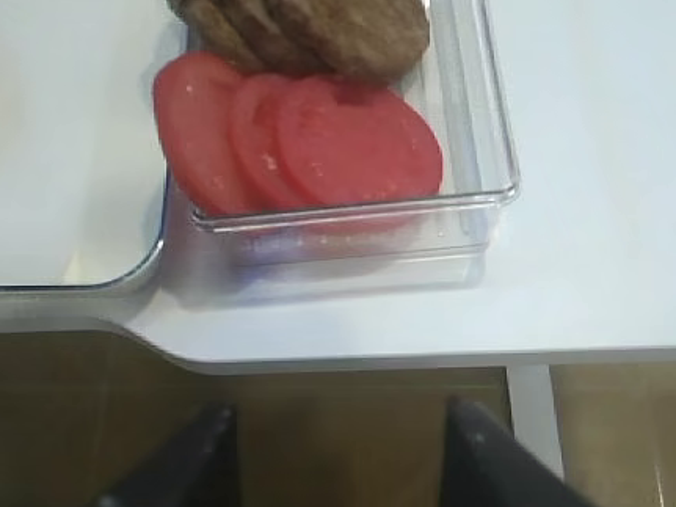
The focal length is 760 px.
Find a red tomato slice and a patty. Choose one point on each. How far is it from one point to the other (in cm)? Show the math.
Red tomato slice: at (196, 87), depth ≈ 31.8 cm
Patty: at (348, 5), depth ≈ 35.4 cm
Difference in the image plane ≈ 7.9 cm
Depth difference = 35.4 - 31.8 = 3.6 cm
Straight-line distance = √(difference in the image plane² + depth difference²) = √(7.9² + 3.6²) = 8.7 cm
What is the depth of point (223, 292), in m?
0.347
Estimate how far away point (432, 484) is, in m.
1.092
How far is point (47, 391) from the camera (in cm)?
121.1
